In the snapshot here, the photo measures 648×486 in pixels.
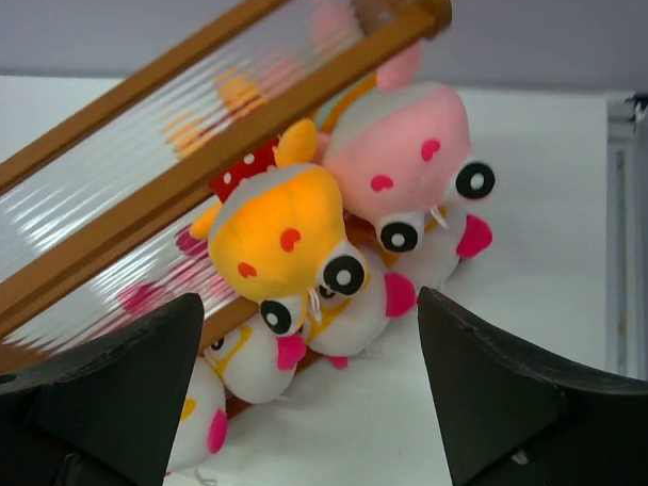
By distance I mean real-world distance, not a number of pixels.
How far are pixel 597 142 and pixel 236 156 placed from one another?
1.506 ft

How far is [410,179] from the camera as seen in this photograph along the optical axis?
292mm

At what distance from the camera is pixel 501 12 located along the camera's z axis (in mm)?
444

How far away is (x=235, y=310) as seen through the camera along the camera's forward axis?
0.36 m

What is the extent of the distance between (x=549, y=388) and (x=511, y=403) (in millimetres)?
13

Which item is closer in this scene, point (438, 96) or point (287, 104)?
point (287, 104)

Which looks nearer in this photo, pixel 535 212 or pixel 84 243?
pixel 84 243

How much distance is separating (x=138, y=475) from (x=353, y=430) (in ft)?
1.29

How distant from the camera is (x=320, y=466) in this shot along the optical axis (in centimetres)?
45.1

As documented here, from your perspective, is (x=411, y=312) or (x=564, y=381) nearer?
(x=564, y=381)

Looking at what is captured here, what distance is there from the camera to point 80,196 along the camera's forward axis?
0.908ft

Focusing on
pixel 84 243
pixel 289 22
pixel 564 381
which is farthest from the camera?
pixel 289 22

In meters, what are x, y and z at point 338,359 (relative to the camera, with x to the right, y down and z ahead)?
(0.015, 0.124, 0.446)

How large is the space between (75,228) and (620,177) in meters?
0.55

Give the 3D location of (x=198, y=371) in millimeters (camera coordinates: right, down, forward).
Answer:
(-119, 122, 399)

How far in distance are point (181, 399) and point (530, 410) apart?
99mm

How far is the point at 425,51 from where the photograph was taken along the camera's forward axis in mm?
517

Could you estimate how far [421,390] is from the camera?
0.45m

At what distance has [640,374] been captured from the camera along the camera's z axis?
42.6cm

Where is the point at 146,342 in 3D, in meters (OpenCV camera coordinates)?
(-0.043, 0.024, 0.102)

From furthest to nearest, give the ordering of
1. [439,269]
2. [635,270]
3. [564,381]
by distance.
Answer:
1. [635,270]
2. [439,269]
3. [564,381]

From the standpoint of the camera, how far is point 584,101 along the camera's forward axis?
20.39 inches

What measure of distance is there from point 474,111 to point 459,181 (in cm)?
29.2
